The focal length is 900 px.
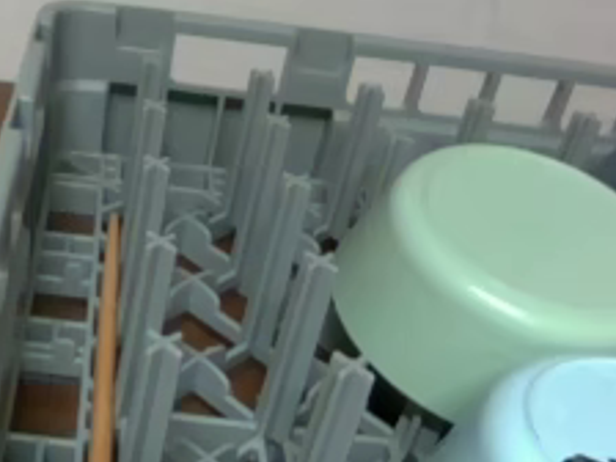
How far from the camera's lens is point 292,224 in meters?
0.351

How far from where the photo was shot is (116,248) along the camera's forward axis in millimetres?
410

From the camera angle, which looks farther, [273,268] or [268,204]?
[268,204]

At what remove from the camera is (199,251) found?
0.434 m

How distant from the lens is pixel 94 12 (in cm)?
45.0

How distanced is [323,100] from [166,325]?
170 mm

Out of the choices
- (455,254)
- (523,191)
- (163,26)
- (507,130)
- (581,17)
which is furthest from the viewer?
(581,17)

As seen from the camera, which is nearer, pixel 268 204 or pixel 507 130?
pixel 268 204

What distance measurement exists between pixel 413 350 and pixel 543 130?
0.788 ft

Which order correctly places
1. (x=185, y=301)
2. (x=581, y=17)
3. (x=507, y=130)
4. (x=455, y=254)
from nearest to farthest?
(x=455, y=254) < (x=185, y=301) < (x=507, y=130) < (x=581, y=17)

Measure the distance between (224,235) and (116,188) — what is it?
61mm

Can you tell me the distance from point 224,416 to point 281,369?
0.125 feet

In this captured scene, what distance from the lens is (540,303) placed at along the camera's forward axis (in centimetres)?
30.4

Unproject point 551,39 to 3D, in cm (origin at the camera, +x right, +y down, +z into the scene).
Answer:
(15.8, -12.9, 65.5)

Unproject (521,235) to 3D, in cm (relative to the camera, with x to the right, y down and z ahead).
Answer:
(6.9, 0.1, 32.8)

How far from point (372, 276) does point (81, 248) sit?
15.0 cm

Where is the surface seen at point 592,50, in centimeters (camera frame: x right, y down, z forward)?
(18.6, -12.3, 66.6)

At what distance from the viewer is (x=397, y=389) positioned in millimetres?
327

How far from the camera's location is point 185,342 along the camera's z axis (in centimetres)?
38.5

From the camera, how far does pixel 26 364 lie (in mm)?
332

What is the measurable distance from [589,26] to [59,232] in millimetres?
410

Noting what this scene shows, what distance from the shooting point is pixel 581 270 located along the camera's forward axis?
0.322 m

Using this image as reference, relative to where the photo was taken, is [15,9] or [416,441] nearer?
[416,441]
